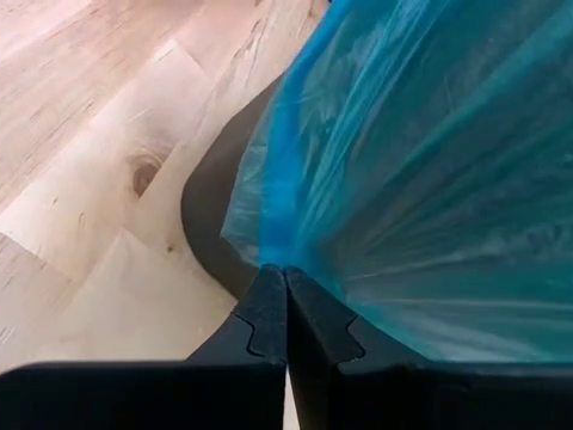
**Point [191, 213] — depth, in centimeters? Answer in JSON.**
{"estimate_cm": 21.6}

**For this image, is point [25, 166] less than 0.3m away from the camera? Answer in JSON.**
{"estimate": true}

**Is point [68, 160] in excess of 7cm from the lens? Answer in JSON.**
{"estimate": true}

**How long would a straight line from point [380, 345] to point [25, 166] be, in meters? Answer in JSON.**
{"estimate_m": 0.167}

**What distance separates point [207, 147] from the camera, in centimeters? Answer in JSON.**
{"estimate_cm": 25.6}

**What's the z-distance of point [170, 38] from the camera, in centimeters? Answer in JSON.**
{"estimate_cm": 26.1}

